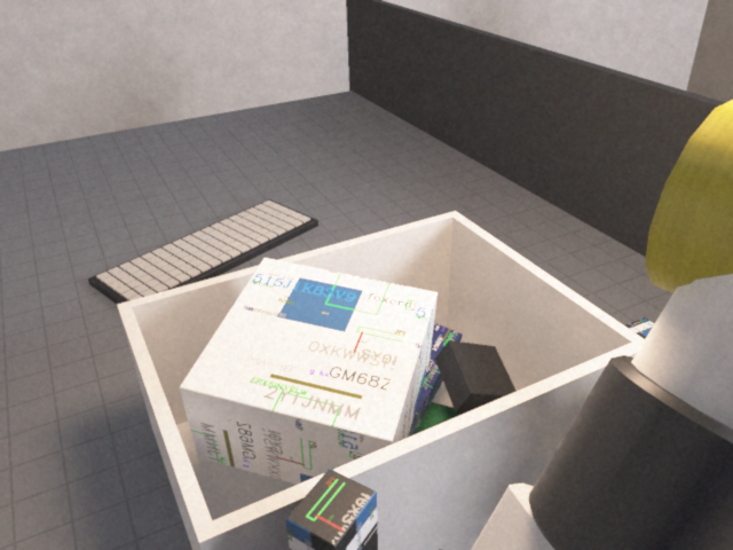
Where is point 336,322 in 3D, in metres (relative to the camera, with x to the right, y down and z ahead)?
(-0.027, 0.042, 0.565)

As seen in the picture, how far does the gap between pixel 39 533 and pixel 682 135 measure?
91.2 centimetres

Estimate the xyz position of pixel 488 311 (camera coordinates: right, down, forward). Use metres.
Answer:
(0.144, 0.043, 0.753)

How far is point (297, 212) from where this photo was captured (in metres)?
1.127

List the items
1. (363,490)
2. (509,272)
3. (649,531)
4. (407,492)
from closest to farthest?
(649,531), (363,490), (407,492), (509,272)

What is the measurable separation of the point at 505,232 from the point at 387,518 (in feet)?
2.251

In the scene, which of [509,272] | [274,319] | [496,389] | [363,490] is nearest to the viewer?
[363,490]

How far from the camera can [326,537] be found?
0.376m

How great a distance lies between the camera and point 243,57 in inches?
106.21

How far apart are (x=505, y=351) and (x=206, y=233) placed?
564 millimetres

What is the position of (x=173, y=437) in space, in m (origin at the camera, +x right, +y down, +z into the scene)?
(-0.144, 0.121, 0.477)

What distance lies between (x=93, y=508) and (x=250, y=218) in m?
0.588

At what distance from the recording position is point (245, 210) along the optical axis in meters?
1.146

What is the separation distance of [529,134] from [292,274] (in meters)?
0.717

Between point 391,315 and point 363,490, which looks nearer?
point 363,490

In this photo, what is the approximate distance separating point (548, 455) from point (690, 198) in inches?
15.43

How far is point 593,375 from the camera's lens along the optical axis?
1.743ft

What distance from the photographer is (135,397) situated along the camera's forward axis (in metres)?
0.762

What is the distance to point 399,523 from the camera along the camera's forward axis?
49.8cm

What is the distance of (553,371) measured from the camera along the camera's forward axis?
67.2cm

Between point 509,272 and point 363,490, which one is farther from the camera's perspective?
point 509,272

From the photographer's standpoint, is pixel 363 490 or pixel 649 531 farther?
pixel 363 490

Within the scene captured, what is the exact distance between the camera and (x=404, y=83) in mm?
1524
